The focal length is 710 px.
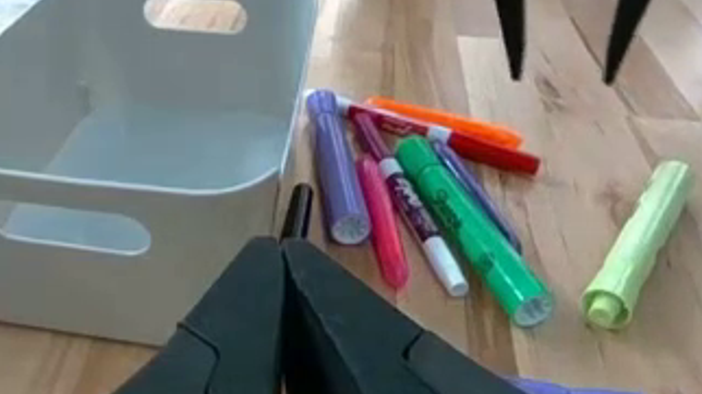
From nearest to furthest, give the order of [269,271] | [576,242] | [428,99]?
[269,271]
[576,242]
[428,99]

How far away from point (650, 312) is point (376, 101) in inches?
7.39

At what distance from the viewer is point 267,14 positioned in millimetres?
394

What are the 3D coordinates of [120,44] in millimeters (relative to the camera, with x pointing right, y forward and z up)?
(-139, 406, 92)

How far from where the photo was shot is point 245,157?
398 millimetres

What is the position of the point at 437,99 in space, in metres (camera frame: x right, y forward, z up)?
(0.057, 0.498, 0.068)

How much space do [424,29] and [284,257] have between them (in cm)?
53.8

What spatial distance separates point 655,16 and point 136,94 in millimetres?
482

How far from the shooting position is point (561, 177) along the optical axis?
16.86 inches

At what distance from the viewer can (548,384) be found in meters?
0.287

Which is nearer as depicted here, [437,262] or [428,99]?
[437,262]

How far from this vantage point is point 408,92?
0.506m

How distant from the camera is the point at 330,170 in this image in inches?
14.57

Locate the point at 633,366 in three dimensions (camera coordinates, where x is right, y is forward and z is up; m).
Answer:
(0.111, 0.311, -0.068)

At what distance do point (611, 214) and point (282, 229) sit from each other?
17.7 cm

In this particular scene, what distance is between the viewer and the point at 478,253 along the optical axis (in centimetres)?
33.1

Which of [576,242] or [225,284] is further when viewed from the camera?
[576,242]

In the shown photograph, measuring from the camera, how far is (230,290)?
0.280 feet

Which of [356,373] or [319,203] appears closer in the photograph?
[356,373]

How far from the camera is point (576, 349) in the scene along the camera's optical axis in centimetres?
31.6

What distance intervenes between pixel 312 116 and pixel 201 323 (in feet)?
1.129

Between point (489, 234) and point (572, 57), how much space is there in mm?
296

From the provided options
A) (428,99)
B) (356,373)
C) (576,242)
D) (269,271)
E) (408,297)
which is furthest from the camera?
(428,99)
